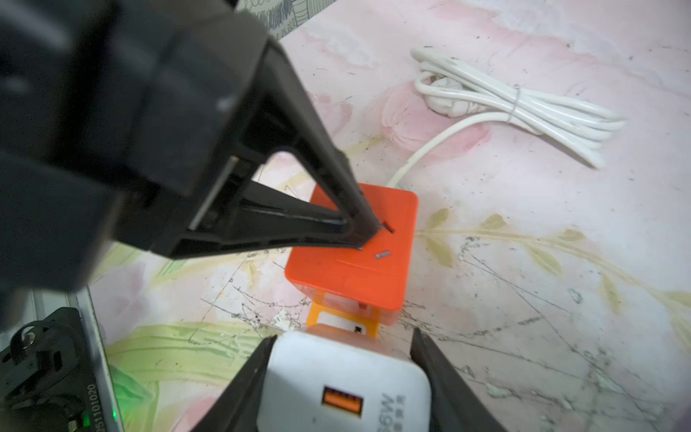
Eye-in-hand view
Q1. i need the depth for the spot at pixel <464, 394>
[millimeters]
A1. 64

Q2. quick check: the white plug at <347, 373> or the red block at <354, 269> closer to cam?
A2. white plug

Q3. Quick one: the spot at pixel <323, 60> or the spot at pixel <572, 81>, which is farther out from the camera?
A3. spot at pixel <323, 60>

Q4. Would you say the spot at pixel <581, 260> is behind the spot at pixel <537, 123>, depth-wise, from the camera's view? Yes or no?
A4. no

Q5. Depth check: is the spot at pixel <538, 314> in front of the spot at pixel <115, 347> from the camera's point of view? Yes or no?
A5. yes

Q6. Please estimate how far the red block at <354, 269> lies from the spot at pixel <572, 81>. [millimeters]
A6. 307

